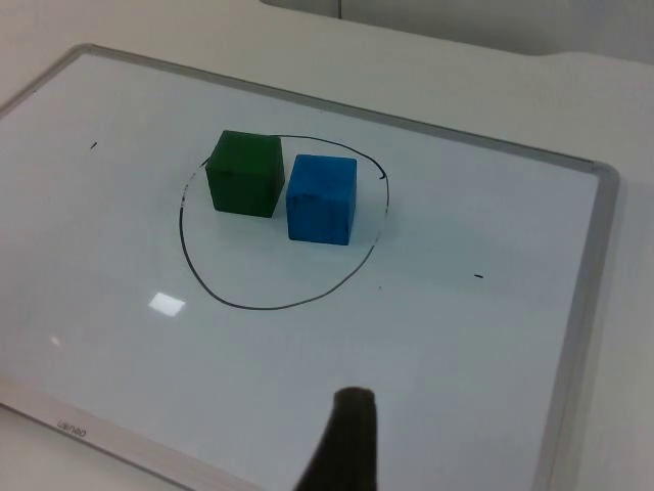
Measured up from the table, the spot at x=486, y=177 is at zero centimetres.
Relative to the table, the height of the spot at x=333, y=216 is four centimetres.
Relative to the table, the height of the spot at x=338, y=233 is two centimetres.
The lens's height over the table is thirty-seven centimetres.
